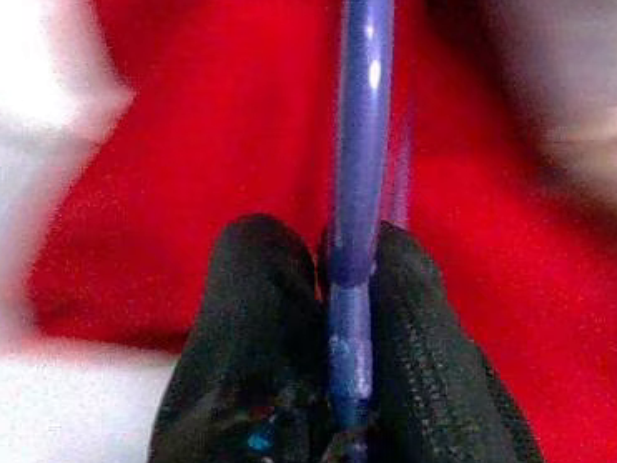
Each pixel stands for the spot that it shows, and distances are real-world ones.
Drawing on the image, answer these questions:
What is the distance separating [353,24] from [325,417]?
3.9 cm

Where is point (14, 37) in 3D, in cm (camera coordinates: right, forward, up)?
(-7.8, 17.0, 5.1)

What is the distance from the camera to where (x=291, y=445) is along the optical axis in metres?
0.060

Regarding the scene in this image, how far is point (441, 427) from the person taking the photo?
0.063m

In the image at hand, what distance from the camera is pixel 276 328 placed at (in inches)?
2.68

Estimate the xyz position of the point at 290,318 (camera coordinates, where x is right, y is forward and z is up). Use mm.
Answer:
(-2, 70, -9)

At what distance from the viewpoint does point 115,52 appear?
0.174 m

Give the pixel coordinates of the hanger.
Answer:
(365, 45)

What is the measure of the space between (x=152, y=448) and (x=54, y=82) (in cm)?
13.2

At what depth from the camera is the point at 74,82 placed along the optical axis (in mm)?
171

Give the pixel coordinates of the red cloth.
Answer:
(212, 110)

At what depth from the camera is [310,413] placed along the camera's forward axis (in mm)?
63

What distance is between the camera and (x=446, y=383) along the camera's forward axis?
66mm

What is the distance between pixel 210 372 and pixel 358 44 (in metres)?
0.036

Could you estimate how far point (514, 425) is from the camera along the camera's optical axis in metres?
0.067

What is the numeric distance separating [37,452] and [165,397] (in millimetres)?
110
